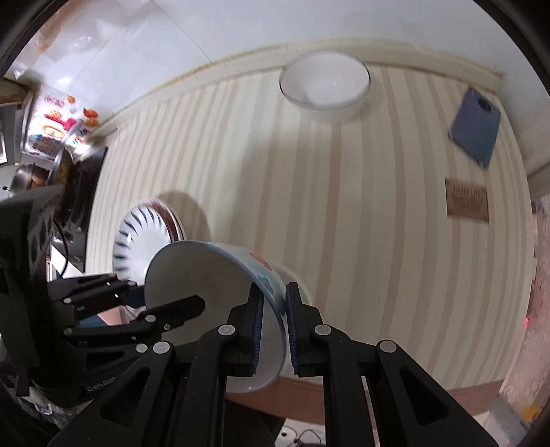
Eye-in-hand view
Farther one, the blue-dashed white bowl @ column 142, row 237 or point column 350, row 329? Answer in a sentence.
Out of the blue-dashed white bowl @ column 142, row 237 and point column 350, row 329, the one further from the camera is the blue-dashed white bowl @ column 142, row 237.
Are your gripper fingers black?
Yes, they are black.
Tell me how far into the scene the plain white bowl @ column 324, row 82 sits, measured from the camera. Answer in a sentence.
The distance from the camera to the plain white bowl @ column 324, row 82 is 27.4 centimeters.
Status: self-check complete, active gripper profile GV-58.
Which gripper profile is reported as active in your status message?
The active gripper profile is GV-58.
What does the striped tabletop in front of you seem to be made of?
Wood, or a wood-look surface
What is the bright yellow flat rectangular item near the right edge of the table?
The flat rectangular item there is dark blue-grey, not bright yellow, and I can't tell for sure what it is.
